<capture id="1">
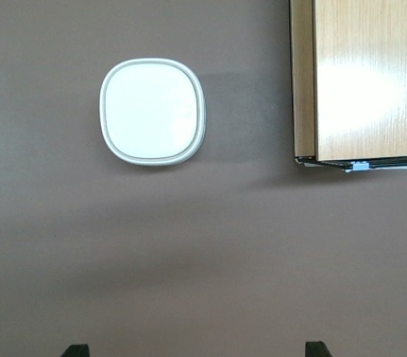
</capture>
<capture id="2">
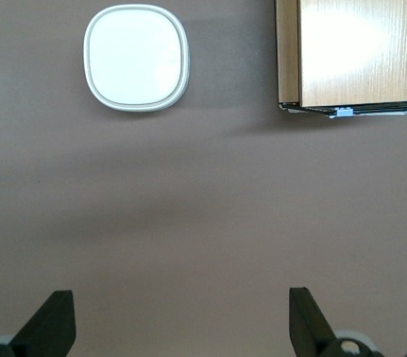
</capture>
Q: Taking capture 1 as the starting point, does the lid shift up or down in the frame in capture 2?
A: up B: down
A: A
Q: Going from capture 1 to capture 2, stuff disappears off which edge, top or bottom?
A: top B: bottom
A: A
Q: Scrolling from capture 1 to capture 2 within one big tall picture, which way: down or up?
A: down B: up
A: A
